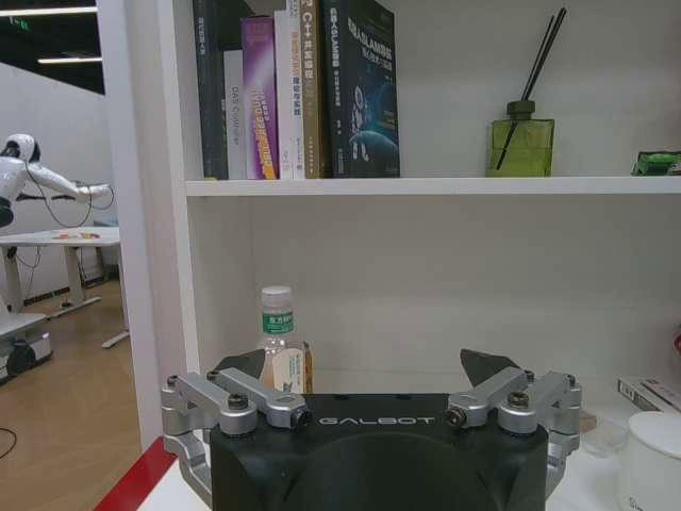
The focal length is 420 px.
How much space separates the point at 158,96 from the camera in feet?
2.411

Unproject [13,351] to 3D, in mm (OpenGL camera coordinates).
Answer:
(-1954, -538, -2452)

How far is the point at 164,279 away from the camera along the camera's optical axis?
0.798 meters

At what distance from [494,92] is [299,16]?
33.9 cm

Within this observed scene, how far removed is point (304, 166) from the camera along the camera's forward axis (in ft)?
1.726

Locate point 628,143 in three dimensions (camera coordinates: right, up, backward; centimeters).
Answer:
(45.0, 18.6, -65.7)

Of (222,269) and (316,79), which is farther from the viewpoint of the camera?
(222,269)

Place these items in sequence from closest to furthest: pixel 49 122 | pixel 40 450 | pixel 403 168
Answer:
pixel 403 168 < pixel 40 450 < pixel 49 122

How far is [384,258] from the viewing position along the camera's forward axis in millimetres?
735

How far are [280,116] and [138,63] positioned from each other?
377 millimetres

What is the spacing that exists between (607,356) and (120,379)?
8.256 ft

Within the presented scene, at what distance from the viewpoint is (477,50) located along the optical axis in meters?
0.655

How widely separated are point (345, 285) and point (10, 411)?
2290mm

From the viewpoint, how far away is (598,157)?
0.666 meters

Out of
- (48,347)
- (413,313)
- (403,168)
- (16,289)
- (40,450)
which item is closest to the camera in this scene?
(403,168)

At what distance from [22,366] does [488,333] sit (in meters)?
2.881

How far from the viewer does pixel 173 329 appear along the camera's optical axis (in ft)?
2.583

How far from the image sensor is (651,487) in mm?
397

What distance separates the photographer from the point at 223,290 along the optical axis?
62.1 centimetres

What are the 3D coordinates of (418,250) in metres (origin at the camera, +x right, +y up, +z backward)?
(0.130, 0.018, -0.726)

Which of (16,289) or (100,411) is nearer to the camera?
(100,411)

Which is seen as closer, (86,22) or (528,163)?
(528,163)
